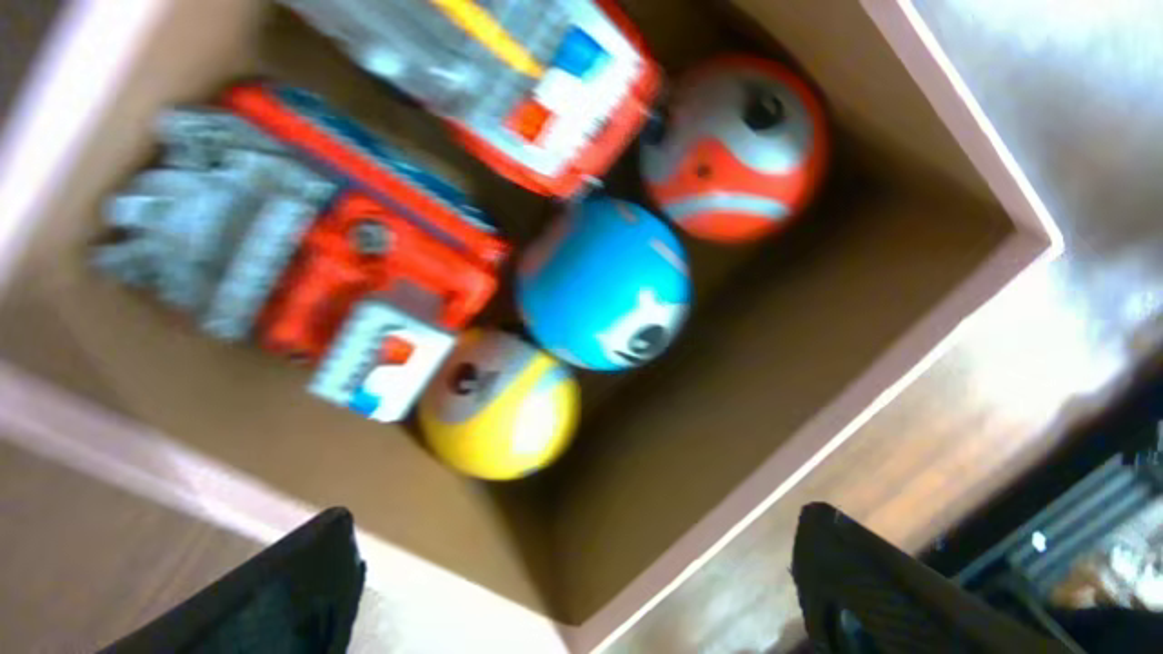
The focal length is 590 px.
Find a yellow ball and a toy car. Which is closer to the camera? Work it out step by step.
Yellow ball: pixel (498, 406), depth ≈ 19.8 cm
Toy car: pixel (531, 71), depth ≈ 13.5 cm
Depths: 13.5 < 19.8
Answer: toy car
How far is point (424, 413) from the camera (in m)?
0.21
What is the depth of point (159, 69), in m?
0.13
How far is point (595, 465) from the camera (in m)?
0.24
